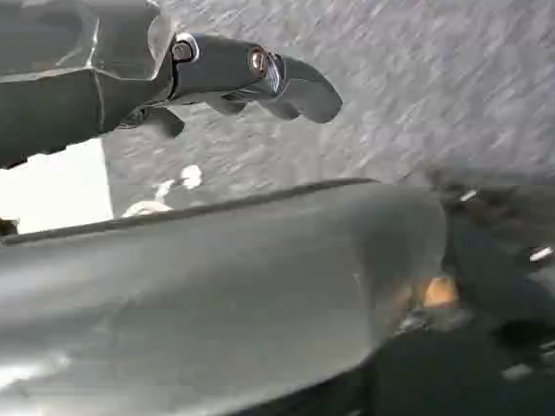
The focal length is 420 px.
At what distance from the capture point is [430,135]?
0.533 m

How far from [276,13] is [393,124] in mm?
239

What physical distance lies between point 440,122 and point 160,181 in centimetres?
57.3

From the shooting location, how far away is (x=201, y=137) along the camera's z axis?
771mm

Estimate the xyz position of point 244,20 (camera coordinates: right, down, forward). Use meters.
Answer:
(-0.053, -0.292, 0.648)

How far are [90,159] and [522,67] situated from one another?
924 millimetres

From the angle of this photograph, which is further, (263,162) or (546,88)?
(263,162)

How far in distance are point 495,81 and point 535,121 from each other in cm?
5.9

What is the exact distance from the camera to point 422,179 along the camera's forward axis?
0.547m

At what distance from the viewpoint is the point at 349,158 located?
609 mm

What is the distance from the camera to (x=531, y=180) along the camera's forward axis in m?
0.477

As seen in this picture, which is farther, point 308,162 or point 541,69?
point 308,162

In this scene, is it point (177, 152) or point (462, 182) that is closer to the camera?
point (462, 182)

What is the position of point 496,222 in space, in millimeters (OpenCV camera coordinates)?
(254, 17, 507)

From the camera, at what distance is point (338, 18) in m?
0.566

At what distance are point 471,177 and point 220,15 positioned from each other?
45.2 cm

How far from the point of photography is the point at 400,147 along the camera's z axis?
55.9cm

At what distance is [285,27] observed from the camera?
2.009 feet

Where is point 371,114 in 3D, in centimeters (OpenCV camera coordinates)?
(12.3, -12.5, 57.2)

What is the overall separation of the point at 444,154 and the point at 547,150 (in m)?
0.103

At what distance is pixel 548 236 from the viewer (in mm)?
481
